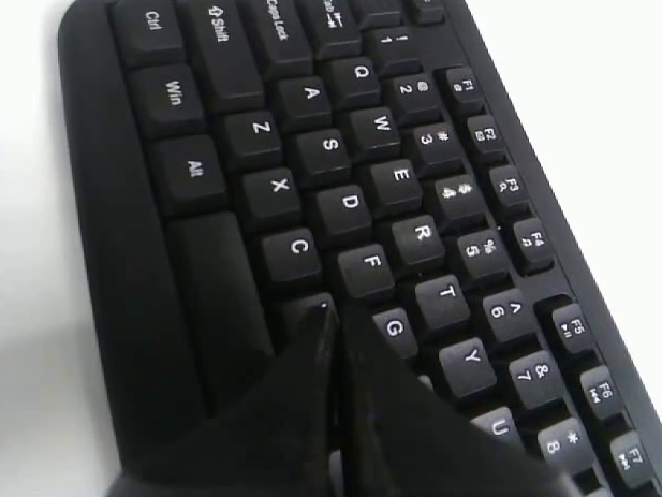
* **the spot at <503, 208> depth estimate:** 0.169 m
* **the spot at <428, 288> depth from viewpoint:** 0.153 m
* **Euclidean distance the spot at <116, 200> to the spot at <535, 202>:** 0.130 m
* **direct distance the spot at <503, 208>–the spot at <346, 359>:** 0.096 m
